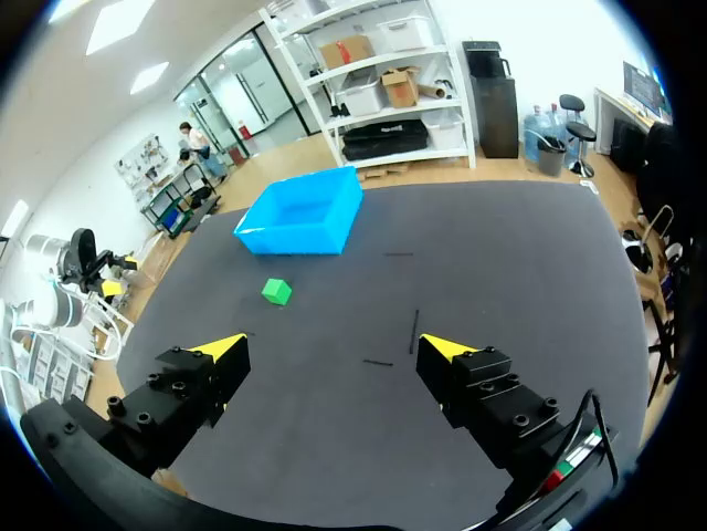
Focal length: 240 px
Which is more close to camera, the cube near x=276, y=291 or the surface at x=259, y=434? -> The surface at x=259, y=434.
Which is more close to camera, the surface at x=413, y=180 or the box near x=289, y=237? -> The box near x=289, y=237.
Which is more close to camera, the surface at x=451, y=93 or the surface at x=155, y=178? -> The surface at x=451, y=93.
Which is more close to camera, the surface at x=254, y=413 or the surface at x=159, y=219? -> The surface at x=254, y=413.
At what distance from the camera does the surface at x=319, y=162 appear? -> Approx. 2.45 meters.
Let me check the distance from the cube near x=276, y=291 to the box near x=289, y=237. -> Approx. 0.10 meters.
From the surface at x=155, y=178, how far is the surface at x=319, y=162? -> Approx. 3.60 meters.
